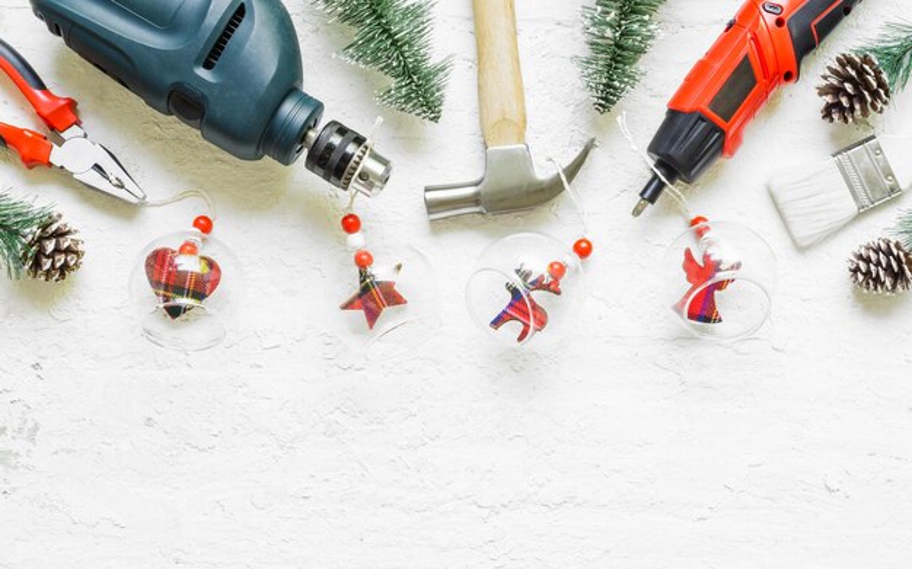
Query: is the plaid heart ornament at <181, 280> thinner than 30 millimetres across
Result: no
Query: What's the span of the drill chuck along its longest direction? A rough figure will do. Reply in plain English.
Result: Estimated 65 millimetres.
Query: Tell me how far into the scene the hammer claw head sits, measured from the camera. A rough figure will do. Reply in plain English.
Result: Somewhere near 1003 millimetres.
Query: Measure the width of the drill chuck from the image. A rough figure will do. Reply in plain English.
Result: Looks like 40 millimetres.
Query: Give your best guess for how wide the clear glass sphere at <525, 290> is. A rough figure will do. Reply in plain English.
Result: Probably around 82 millimetres.
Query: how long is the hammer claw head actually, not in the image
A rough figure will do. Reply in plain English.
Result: It's about 119 millimetres long.
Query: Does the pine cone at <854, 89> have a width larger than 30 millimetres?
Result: yes
